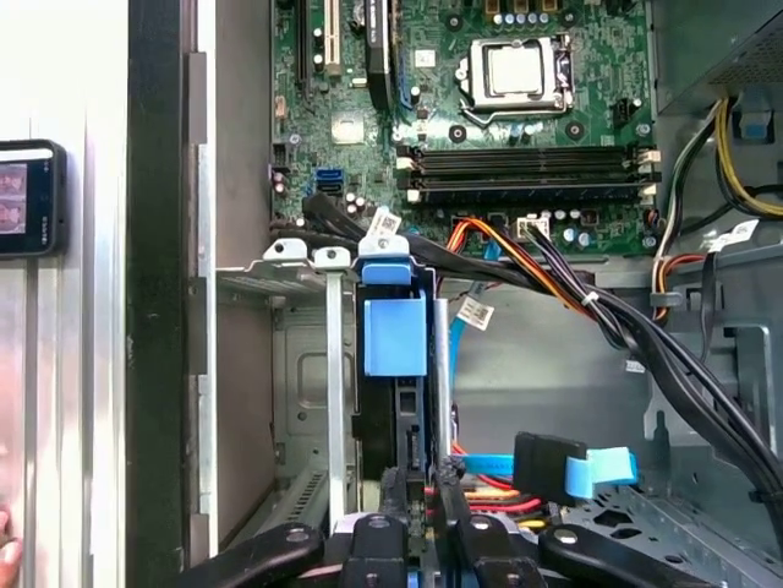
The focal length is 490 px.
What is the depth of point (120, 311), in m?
0.33
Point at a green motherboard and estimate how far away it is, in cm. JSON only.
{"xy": [330, 128], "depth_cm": 31.2}
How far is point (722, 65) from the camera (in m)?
0.26
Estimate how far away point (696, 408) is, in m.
0.20
